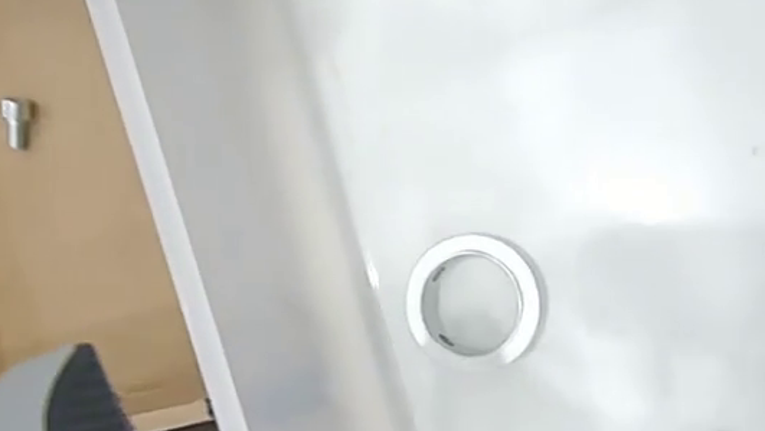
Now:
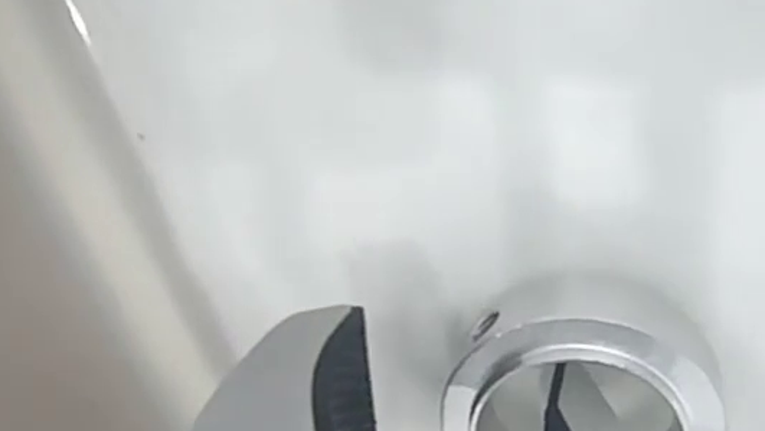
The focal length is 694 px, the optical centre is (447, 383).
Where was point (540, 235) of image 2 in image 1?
[522, 211]
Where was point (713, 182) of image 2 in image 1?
[597, 178]
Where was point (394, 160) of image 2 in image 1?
[454, 180]
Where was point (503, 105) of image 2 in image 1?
[503, 151]
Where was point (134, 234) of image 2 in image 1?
[324, 226]
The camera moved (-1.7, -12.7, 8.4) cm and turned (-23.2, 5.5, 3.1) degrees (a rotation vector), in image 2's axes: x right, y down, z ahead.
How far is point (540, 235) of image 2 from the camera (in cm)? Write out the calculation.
In image 1: (522, 211)
Lens distortion: small
Without the rotation = (522, 211) rotated by (23.2, -5.5, -3.1) degrees = (443, -143)
Parallax in y = -143 - 235 = -378 px
Pixels from centre = -143 - 383 = -526 px
Depth = (focal length * move down - pixels from centre * move ahead) / parallax = (694 * (-12.7) - (-526) * 8.4) / (-378) = (-8813.8 - (-4418.4)) / (-378) = -4395.4 / (-378) = 11.6 cm
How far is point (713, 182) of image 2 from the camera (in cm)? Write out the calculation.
In image 1: (597, 178)
Lens distortion: small
Without the rotation = (597, 178) rotated by (23.2, -5.5, -3.1) degrees = (533, -193)
Parallax in y = -193 - 182 = -375 px
Pixels from centre = -193 - 383 = -576 px
Depth = (focal length * move down - pixels from centre * move ahead) / parallax = (694 * (-12.7) - (-576) * 8.4) / (-375) = (-8813.8 - (-4838.4)) / (-375) = -3975.4 / (-375) = 10.6 cm
